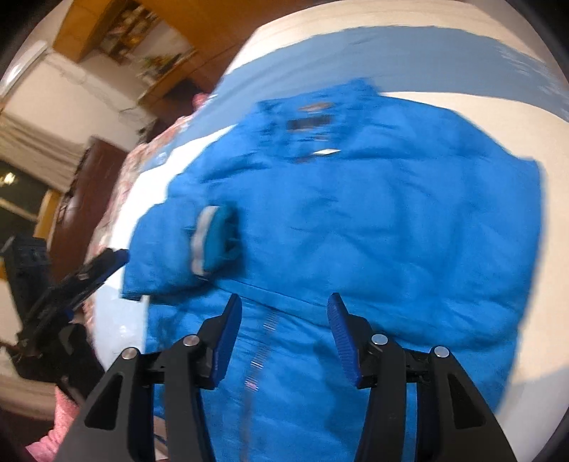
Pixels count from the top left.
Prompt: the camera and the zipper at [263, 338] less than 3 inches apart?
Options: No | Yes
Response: No

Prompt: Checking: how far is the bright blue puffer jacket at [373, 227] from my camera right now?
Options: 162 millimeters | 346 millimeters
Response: 162 millimeters

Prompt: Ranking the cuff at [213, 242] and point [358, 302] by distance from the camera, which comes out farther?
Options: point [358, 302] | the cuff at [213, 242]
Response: the cuff at [213, 242]

